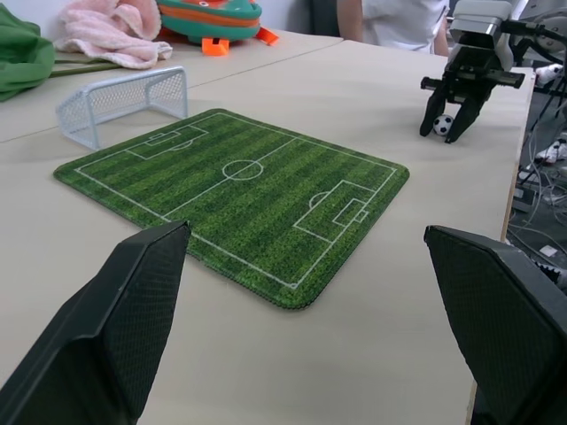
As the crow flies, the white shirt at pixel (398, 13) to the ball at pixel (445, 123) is 90.9 centimeters.
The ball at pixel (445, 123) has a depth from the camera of 38.8 centimeters.
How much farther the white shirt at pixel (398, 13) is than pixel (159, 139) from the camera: 75.5 centimeters.
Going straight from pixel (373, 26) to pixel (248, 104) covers 93.7 centimeters.
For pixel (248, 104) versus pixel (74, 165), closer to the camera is pixel (74, 165).
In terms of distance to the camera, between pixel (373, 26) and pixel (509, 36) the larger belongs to pixel (373, 26).
